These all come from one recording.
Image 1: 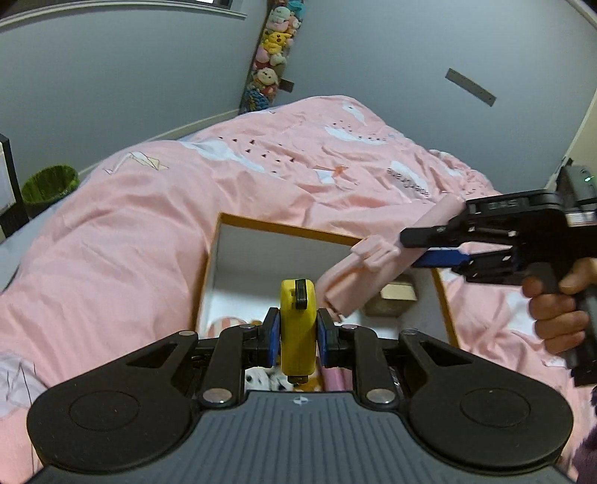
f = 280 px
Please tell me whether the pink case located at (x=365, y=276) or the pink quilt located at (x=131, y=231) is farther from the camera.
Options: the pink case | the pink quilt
the pink quilt
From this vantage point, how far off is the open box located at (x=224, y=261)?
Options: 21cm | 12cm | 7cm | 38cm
38cm
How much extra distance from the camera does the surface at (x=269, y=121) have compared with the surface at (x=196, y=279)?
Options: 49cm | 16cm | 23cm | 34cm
49cm
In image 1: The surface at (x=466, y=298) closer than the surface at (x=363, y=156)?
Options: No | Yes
Yes
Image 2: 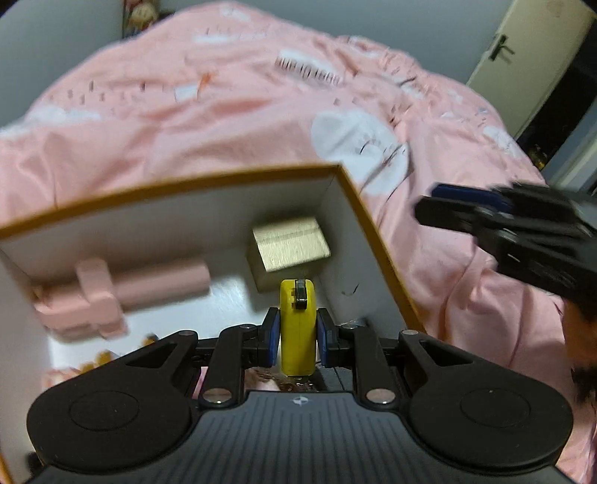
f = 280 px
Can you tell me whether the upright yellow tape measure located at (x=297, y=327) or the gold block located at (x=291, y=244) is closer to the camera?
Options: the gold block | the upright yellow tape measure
the upright yellow tape measure
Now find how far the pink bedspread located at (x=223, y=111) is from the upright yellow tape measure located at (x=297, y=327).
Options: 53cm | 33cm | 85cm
33cm
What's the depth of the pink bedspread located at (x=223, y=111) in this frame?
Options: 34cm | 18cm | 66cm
34cm
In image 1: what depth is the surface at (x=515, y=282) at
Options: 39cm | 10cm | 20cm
20cm
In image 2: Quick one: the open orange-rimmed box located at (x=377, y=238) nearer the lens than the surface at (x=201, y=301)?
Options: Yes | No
Yes
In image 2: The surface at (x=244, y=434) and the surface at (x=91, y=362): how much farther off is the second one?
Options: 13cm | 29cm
13cm
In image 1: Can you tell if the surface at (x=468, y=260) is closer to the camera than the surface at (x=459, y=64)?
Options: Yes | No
Yes
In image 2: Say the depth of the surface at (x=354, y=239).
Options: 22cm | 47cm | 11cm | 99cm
22cm
